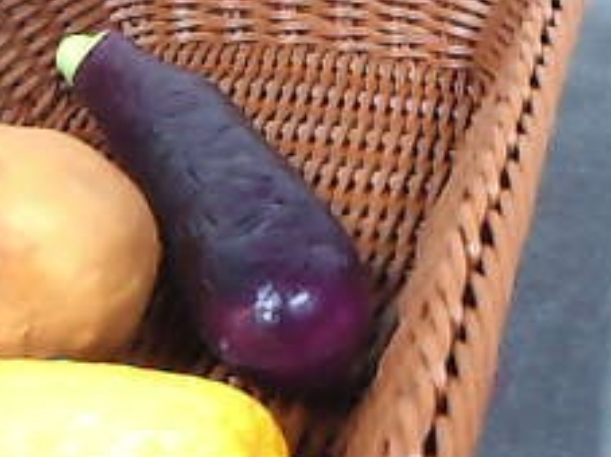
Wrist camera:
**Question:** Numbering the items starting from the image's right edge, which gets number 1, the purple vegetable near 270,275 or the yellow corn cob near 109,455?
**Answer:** the purple vegetable

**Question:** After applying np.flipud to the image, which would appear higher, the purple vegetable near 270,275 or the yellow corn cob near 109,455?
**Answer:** the yellow corn cob

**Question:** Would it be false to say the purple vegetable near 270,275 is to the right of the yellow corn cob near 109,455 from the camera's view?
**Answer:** no

